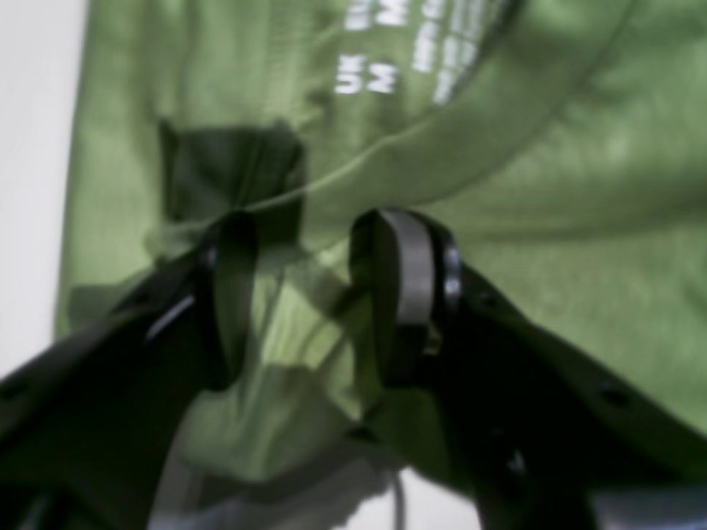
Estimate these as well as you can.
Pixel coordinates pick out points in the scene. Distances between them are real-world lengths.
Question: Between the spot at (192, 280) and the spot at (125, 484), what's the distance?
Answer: Roughly 1.6 inches.

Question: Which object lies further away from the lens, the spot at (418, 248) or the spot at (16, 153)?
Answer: The spot at (16, 153) is further.

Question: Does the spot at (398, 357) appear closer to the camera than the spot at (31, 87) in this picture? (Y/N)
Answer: Y

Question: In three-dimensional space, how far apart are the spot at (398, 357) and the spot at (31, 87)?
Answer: I'd say 5.2 inches.

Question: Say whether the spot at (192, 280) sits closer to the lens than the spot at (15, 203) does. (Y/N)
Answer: Y

